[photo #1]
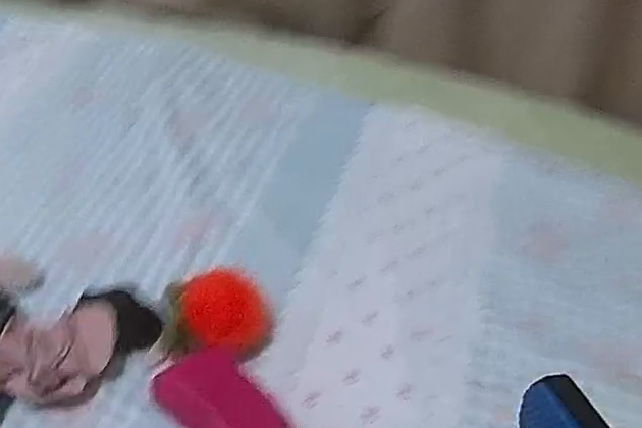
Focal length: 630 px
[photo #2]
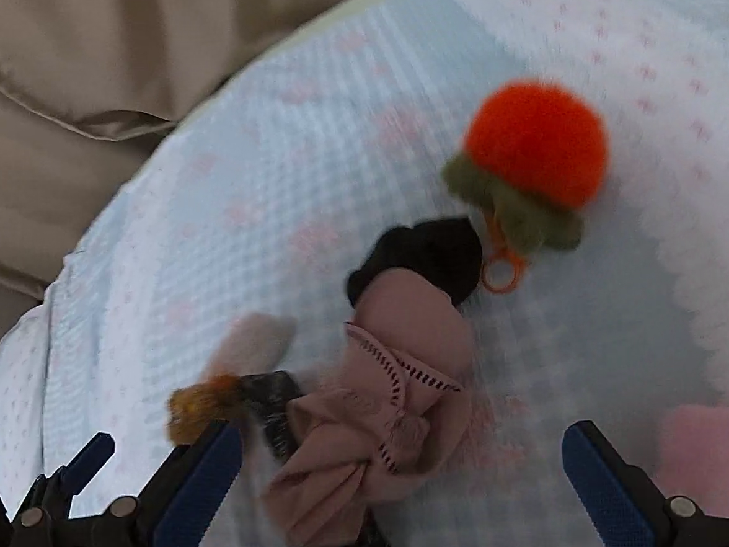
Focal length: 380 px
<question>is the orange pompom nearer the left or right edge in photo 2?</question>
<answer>right</answer>
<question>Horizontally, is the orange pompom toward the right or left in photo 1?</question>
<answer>left</answer>
